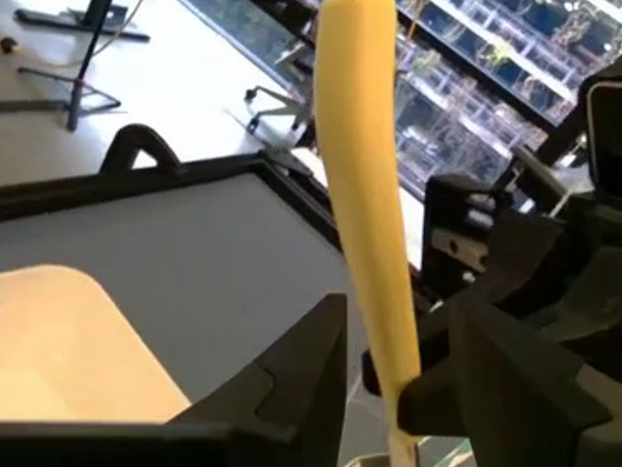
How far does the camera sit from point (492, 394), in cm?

8.1 centimeters

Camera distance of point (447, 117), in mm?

3314 millimeters

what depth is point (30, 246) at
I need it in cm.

41.3 centimeters

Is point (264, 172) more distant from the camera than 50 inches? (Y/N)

N

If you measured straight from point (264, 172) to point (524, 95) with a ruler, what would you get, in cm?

284.2 centimeters

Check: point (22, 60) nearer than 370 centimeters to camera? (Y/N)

Y

